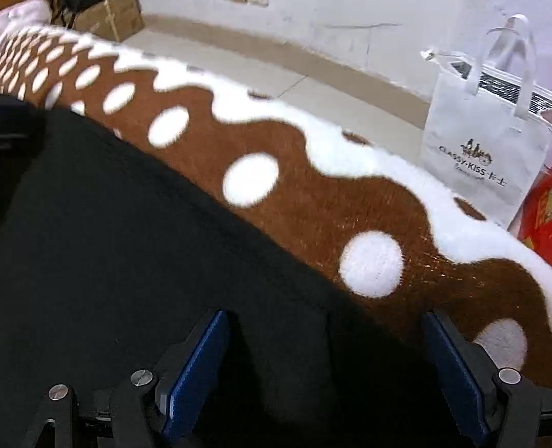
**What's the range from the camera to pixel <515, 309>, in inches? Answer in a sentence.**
From the lens, pixel <515, 309> is about 3.7 inches away.

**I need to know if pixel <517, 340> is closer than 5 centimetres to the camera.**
no

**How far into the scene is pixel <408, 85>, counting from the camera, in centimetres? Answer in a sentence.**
From the lens, pixel <408, 85> is about 70.0 centimetres away.

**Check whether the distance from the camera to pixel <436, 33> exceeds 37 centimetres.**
yes

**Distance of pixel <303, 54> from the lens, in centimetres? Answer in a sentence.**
Pixel <303, 54> sits 84.3 centimetres from the camera.

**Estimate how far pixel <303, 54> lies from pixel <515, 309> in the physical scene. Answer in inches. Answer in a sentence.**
The Euclidean distance from pixel <515, 309> to pixel <303, 54> measures 36.4 inches.

